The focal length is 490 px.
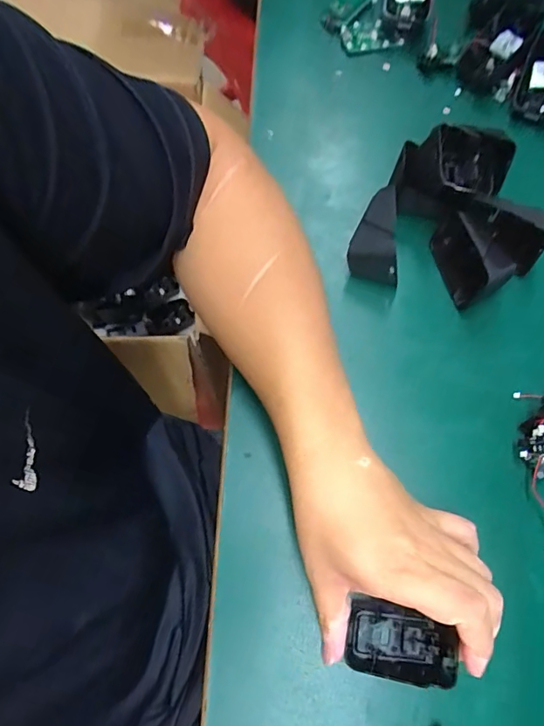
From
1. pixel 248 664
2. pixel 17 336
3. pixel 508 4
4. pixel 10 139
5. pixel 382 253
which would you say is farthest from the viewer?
pixel 508 4

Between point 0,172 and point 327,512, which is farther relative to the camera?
point 327,512

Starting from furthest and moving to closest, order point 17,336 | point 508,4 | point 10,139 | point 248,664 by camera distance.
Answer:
1. point 508,4
2. point 248,664
3. point 17,336
4. point 10,139

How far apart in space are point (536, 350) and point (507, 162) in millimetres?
155

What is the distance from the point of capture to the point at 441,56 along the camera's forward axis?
492mm

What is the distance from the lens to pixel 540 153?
17.94 inches

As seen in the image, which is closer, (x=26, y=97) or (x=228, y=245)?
(x=26, y=97)

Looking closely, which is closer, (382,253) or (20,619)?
(20,619)

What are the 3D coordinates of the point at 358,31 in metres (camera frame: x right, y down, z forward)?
(0.084, -0.297, 0.505)

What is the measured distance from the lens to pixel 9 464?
26.5 centimetres

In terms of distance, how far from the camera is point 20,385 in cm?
27.8

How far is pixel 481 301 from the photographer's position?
0.408 metres

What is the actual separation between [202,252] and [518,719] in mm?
380

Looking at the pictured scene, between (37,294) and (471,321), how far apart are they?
315mm

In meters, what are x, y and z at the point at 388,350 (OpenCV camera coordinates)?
(0.094, -0.006, 0.391)

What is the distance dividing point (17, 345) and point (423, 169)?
1.006 ft

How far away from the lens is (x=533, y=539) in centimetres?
32.3

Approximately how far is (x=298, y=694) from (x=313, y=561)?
0.315 feet

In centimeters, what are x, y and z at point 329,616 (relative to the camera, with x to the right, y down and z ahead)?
(3.8, 16.4, 29.0)

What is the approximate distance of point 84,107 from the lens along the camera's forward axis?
27.5 cm

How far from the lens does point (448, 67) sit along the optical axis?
488 millimetres

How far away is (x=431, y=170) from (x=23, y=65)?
0.883 ft

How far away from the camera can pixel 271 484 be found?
0.350 meters
